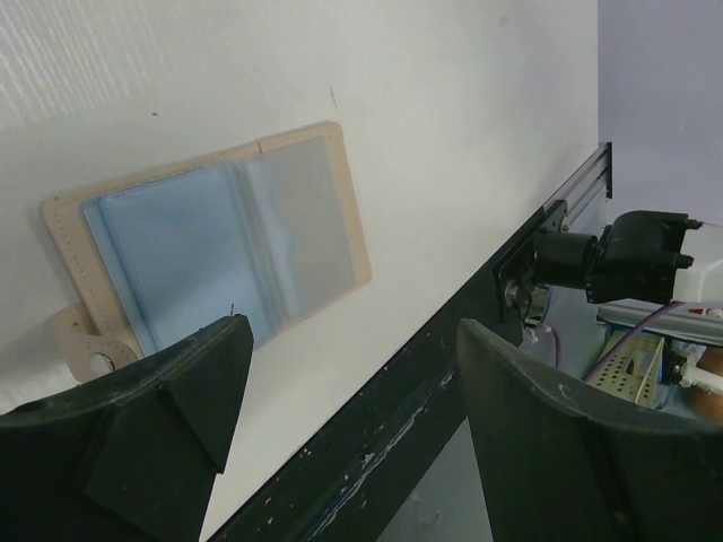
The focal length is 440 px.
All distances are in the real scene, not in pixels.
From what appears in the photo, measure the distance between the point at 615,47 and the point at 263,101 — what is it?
60.0 cm

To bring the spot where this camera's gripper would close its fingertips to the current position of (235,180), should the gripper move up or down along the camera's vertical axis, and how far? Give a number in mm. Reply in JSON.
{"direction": "up", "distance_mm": 63}

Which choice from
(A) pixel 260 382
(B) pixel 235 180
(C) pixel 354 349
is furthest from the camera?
(C) pixel 354 349

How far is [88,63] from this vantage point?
6.59 inches

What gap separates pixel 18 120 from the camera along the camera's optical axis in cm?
15.4

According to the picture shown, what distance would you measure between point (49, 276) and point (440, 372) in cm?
31.1

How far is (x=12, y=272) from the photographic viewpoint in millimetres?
159

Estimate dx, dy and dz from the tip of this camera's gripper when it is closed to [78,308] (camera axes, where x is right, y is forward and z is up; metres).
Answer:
(-0.111, 0.027, 0.003)

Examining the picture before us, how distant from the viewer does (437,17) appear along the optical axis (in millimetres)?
325

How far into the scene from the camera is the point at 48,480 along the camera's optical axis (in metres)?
0.057

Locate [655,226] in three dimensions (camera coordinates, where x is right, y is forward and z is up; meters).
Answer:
(0.279, 0.421, 0.047)

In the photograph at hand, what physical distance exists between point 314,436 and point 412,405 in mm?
110

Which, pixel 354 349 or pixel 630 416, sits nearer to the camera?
pixel 630 416

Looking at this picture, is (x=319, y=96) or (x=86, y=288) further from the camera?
(x=319, y=96)

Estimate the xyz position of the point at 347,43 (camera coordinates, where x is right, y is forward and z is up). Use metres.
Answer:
(-0.011, 0.263, 0.139)

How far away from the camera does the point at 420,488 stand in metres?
0.401

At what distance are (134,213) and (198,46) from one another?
0.081 meters

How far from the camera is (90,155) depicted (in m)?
0.172

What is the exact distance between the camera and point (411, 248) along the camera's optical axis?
34.2 cm

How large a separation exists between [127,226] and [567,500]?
18.4cm

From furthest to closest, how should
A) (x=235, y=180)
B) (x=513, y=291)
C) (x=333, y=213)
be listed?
(x=513, y=291), (x=333, y=213), (x=235, y=180)

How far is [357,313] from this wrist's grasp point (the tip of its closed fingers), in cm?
15.6

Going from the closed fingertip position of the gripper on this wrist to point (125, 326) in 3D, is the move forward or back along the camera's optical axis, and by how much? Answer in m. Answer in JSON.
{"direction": "forward", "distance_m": 0.039}

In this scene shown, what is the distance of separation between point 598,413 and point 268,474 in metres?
0.239

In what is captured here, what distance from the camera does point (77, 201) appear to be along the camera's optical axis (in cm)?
17.1

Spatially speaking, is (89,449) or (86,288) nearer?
(89,449)

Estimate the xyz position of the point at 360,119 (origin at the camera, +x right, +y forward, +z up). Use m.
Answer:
(-0.003, 0.280, 0.099)
